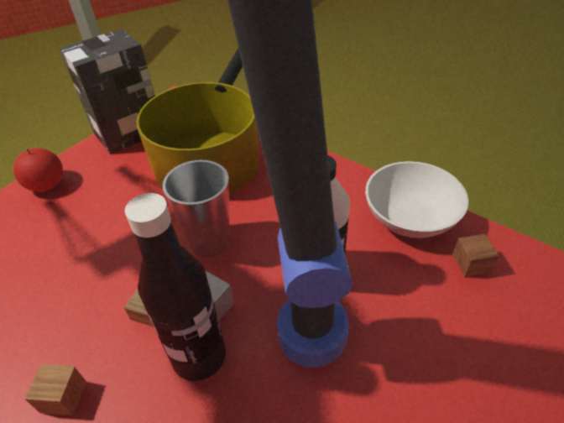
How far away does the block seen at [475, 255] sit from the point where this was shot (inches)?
21.5
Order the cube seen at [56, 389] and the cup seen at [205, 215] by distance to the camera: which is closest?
cube
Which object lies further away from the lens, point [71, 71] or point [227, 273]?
point [71, 71]
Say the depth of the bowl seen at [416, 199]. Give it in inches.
25.9
